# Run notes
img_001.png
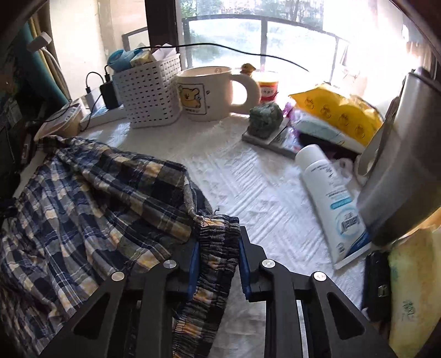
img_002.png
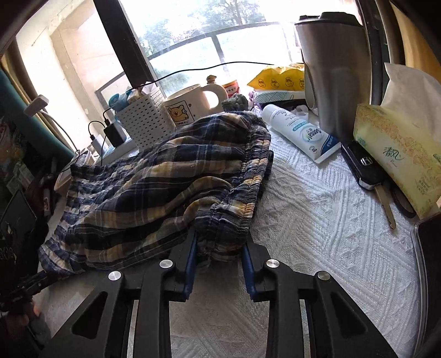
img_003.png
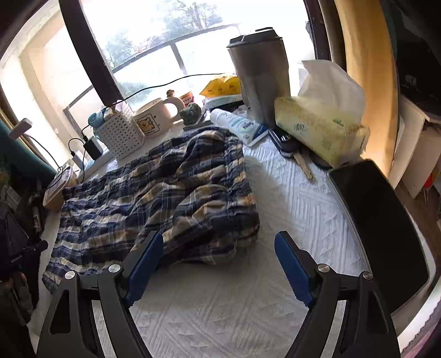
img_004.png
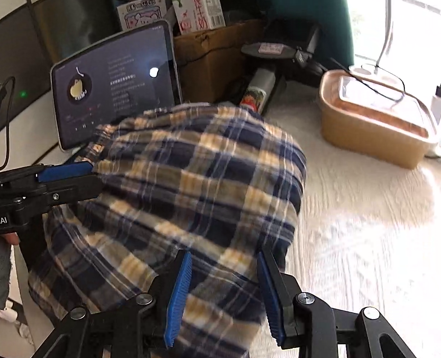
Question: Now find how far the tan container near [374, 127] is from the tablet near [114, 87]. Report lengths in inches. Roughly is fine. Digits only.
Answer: 14

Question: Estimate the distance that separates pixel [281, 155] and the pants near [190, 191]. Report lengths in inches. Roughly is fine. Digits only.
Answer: 3

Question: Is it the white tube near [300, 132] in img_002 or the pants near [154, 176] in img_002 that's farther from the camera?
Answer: white tube

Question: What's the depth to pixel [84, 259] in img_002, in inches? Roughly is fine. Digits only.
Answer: 6

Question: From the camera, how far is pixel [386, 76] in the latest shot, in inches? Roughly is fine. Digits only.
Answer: 10

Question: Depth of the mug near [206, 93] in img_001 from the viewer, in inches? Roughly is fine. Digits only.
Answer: 9

